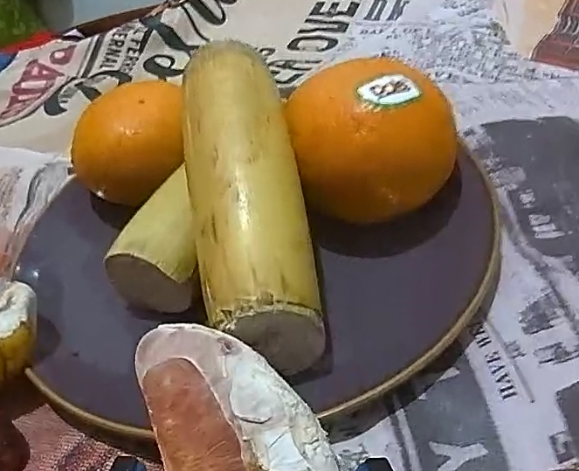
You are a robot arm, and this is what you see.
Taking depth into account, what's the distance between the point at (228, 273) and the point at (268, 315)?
0.6 inches.
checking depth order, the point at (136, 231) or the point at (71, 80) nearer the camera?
The point at (136, 231).
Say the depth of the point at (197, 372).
5.0 inches.
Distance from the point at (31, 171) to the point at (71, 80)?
6.1 inches.
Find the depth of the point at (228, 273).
5.6 inches.
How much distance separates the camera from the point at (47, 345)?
6.9 inches.
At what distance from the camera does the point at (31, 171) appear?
10.9 inches.
